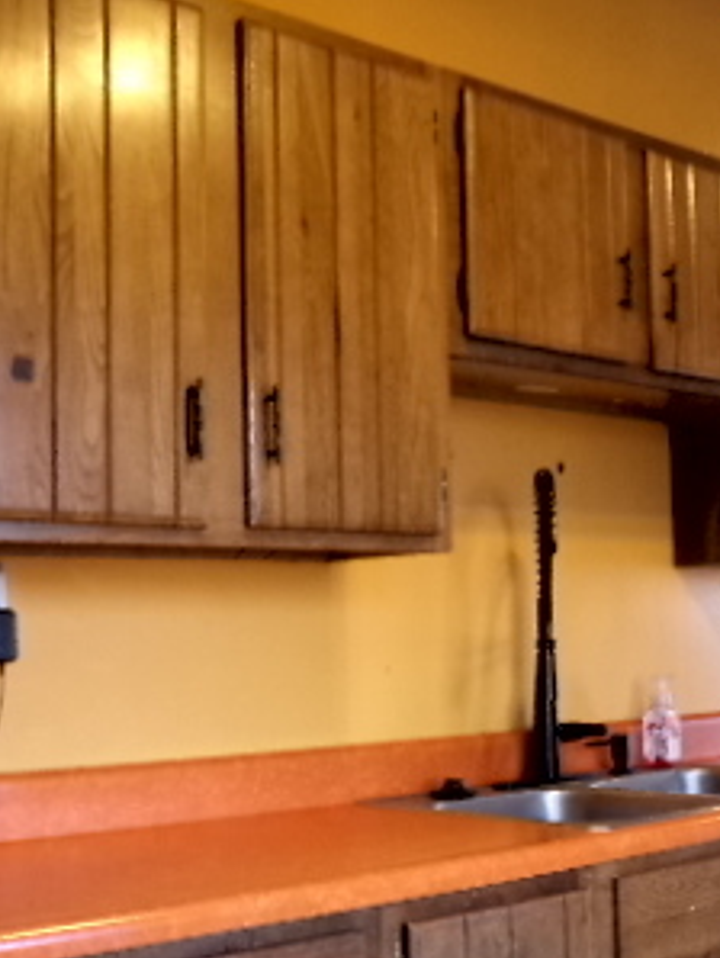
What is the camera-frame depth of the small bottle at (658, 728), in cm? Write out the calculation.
Opposite edges: (661, 678), (661, 766)
Physical span parallel to the image plane ≈ 18.1 cm
Span in the image = 766 − 678 = 88 px
Focal length ≈ 1430 px
Distance = focal length × physical span / span in the image = 1430 × 18.1 / 88 = 294.1 cm
